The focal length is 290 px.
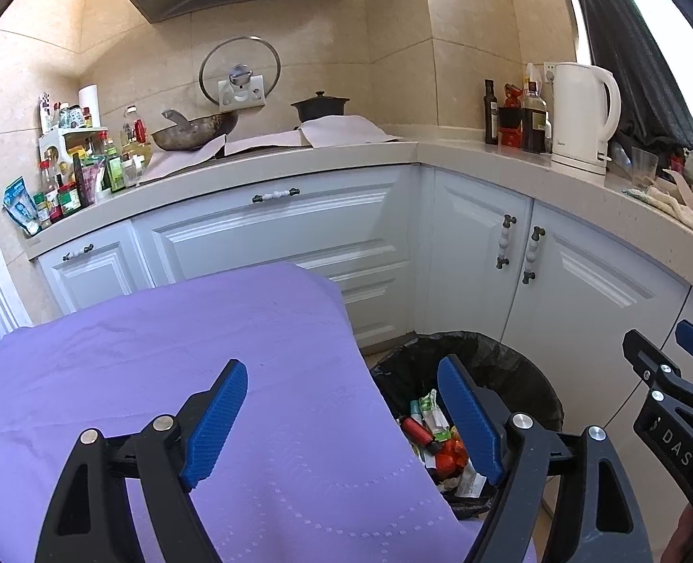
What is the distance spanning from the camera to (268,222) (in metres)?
0.715

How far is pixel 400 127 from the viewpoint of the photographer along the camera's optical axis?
997 mm

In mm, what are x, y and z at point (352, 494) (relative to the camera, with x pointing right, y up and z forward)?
(5, -155, 170)

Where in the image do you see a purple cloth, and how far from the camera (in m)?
[148,348], 0.318 m

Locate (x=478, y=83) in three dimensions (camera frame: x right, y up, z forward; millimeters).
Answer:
(447, 667, 738)

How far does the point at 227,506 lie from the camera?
15.7 cm

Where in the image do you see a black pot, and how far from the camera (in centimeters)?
(319, 107), 82.5 centimeters

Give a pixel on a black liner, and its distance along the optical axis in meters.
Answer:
(506, 352), 0.372 meters

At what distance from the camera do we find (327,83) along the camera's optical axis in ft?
3.397

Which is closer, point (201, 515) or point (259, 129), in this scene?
point (201, 515)

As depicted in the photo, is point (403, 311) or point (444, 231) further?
point (403, 311)

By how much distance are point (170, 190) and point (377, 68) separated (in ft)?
3.228

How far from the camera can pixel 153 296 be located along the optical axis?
0.421m

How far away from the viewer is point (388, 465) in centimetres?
18.9

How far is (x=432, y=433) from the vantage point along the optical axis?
36.8cm

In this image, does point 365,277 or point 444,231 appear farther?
point 365,277

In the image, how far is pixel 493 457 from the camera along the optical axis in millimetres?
61

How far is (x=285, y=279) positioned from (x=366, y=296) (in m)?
0.511

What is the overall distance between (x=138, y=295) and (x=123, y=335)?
0.110m

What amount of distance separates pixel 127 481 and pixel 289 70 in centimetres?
132.4

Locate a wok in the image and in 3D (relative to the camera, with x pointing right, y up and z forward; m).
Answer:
(195, 132), at (-0.439, 0.439, 0.686)
